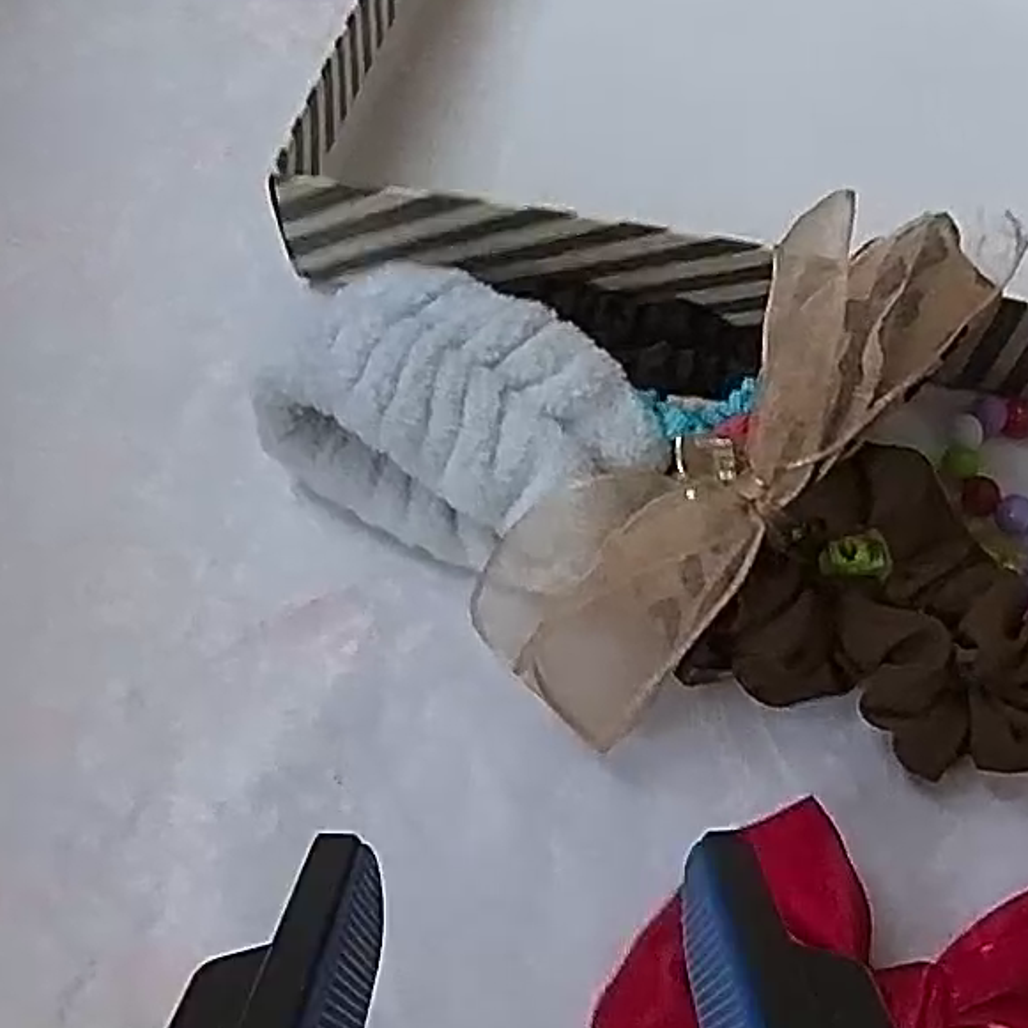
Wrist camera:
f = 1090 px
If the pale blue fluffy scrunchie were picked up and set down at the red satin bow at x=979, y=1000, which way would it have moved across the image: left or right? Return JSON.
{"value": "right"}
Robot gripper fingers open to 40 mm: is the pale blue fluffy scrunchie too wide to fit between them? Return JSON.
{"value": true}
To bring the red satin bow at x=979, y=1000 over to the tan sheer ribbon bow at x=749, y=496, does the robot need to move it down or up in the image? Return JSON.
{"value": "up"}
In the photo, is the red satin bow at x=979, y=1000 right or left of the tan sheer ribbon bow at x=749, y=496? Return JSON.
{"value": "right"}
In the image, is the red satin bow at x=979, y=1000 up or down from the pale blue fluffy scrunchie? Return JSON.
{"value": "down"}
